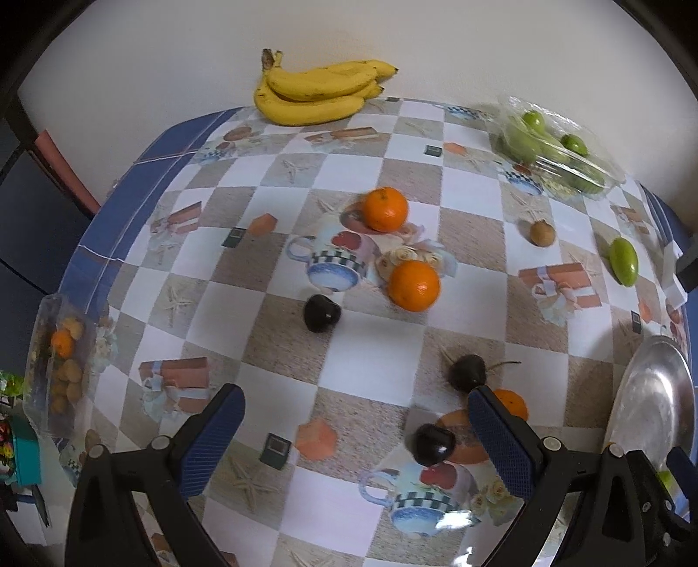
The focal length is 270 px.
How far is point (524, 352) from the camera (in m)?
0.180
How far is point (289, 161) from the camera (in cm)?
28.7
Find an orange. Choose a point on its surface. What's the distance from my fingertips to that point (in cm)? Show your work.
Where the fingertips would meet: at (353, 376), depth ≈ 13.1 cm
Orange: at (413, 284), depth ≈ 17.7 cm
Ahead = object depth − fingertip depth = 17.7 − 13.1 = 4.6 cm
Right of the fingertips ≈ 4.0 cm
Down from the fingertips ≈ -5.0 cm
Total distance = √(ahead² + right² + down²) = √(4.6² + 4.0² + (-5.0)²) = 7.9 cm
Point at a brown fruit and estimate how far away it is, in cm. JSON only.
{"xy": [541, 231], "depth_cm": 19.8}
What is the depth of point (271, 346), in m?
0.203
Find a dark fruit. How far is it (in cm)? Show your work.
Pixel: (321, 312)
Edges: (309, 330), (330, 299)
Apparent size = √((330 − 309)² + (330 − 299)²) = 37 px
Physical size ≈ 2.7 cm
Distance from the camera = focal length × physical size / apparent size = 270 × 2.7 / 37 = 19.7 cm
